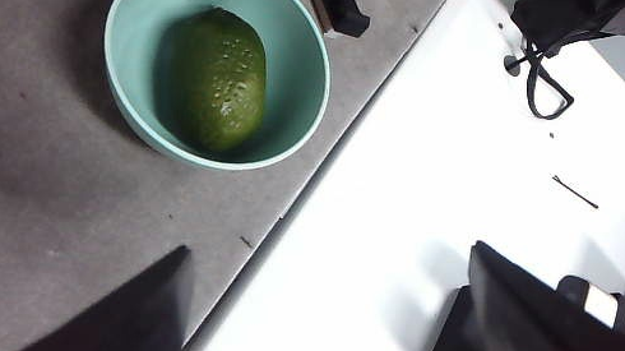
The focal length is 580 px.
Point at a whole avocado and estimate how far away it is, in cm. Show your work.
Location: (218, 78)
Edges: (220, 9), (220, 152)
Apparent size = 152 - 9 = 143 px
Actual size ~ 7.8 cm
Depth = focal length * actual size / apparent size = 580 * 7.8 / 143 = 31.6 cm
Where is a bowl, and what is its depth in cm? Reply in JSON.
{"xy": [135, 87], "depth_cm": 31.9}
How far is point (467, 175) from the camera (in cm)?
43.8
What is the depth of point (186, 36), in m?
0.306
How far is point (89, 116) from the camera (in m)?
0.307
